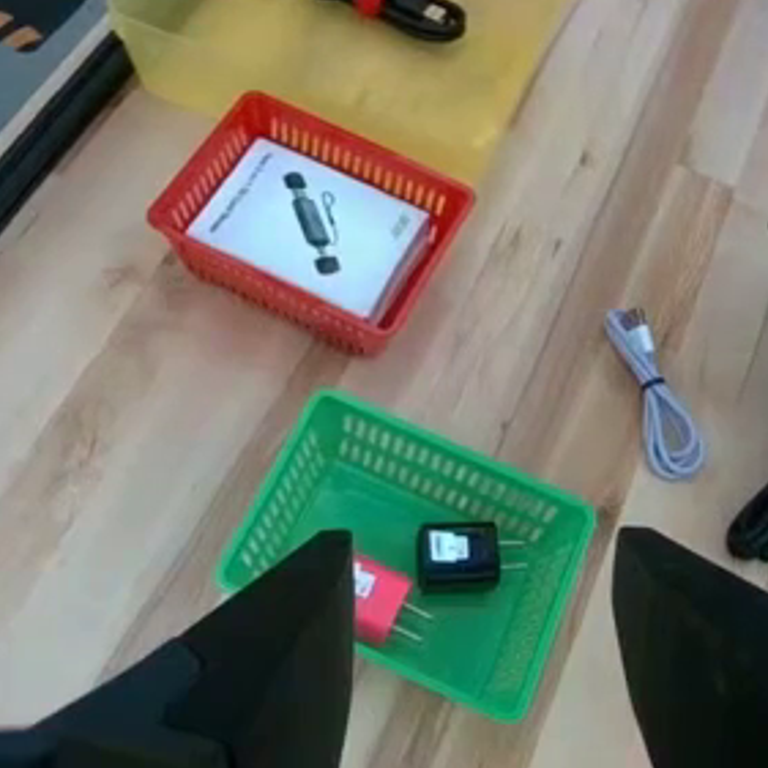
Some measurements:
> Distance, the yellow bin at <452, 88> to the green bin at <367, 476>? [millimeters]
Best guess: 298 millimeters.
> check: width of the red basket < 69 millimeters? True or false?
false
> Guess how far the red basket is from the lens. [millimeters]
Depth: 530 millimeters.
